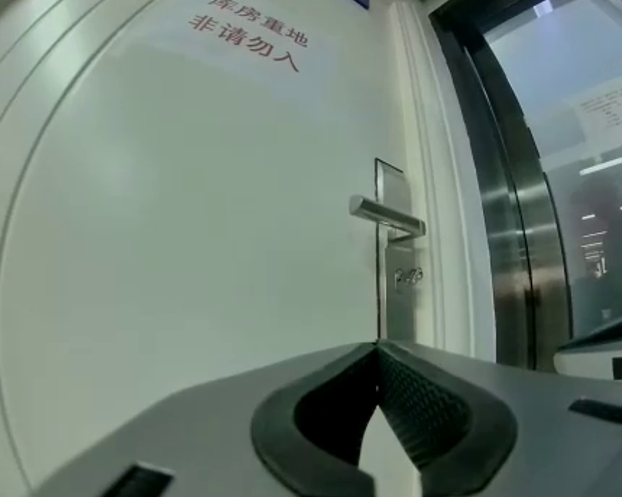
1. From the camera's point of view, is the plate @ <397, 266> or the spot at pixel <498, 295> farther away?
The spot at pixel <498, 295>
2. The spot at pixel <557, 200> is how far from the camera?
35.3 cm
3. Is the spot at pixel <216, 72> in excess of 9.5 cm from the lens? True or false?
True
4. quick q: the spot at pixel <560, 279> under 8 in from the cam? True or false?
False
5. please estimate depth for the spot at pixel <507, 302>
39.5 cm
